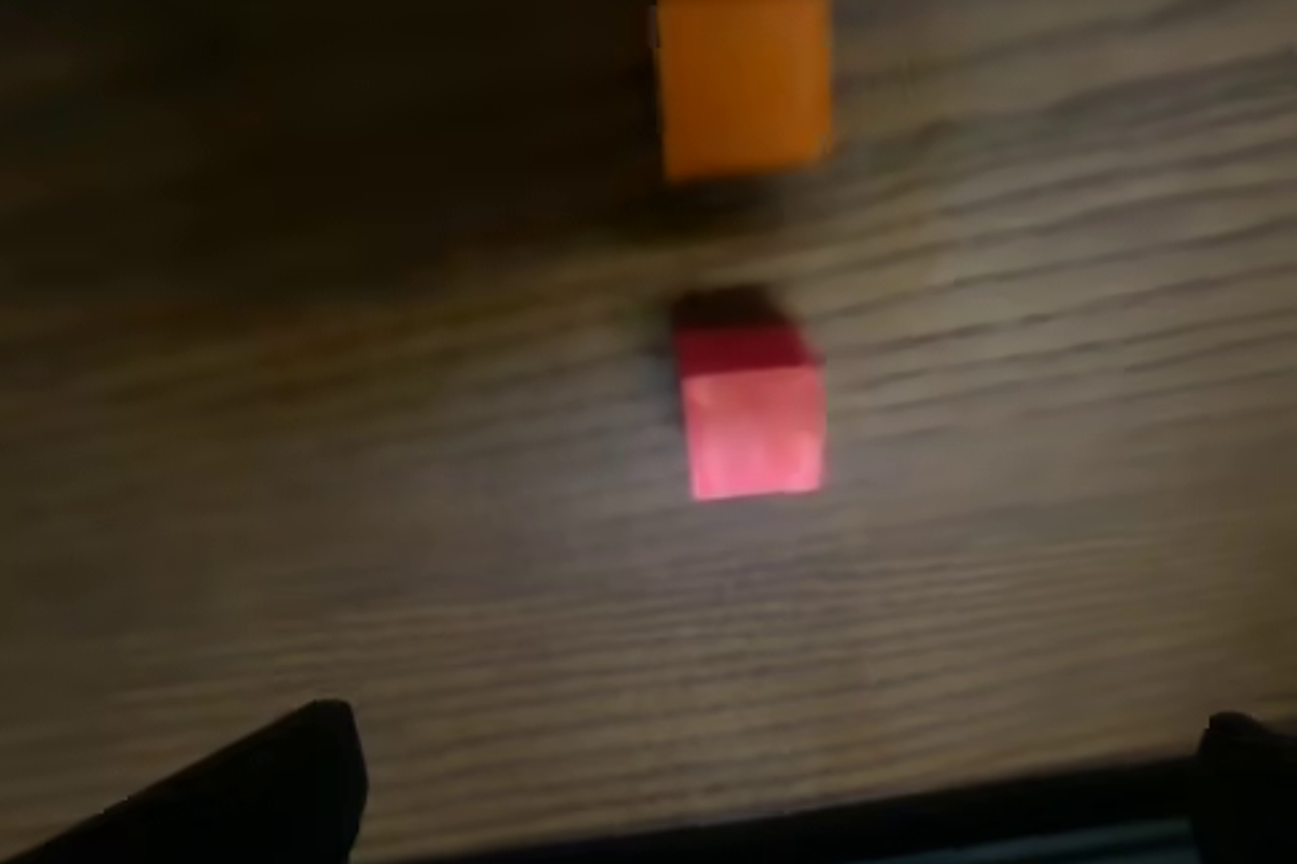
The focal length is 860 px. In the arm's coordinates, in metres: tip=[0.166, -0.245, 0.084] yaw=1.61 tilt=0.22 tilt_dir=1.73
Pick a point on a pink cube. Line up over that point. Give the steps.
Pink cube: at (750, 421)
Going straight down, the gripper lands at: (709, 484)
Gap right in the image ≈ 0.008 m
Gap up in the image ≈ 0.012 m
Image right, in the arm's axes = (cos(yaw), sin(yaw)) = (cos(1.61), sin(1.61)) = (-0.039, 0.999)
Image up, in the arm's axes = (-sin(yaw), cos(yaw)) = (-0.999, -0.039)
Move = gap right · image right + gap up · image up = 0.008 · (-0.039, 0.999) + 0.012 · (-0.999, -0.039) = (-0.012, 0.008) m
Goal = tip + move = (0.166, -0.245) + (-0.012, 0.008) = (0.154, -0.237) m
Distance to move = √((-0.012)² + 0.008²) = 0.014 m
Lined up to begin with (within 0.02 m)? 0.014 < 0.02, so yes
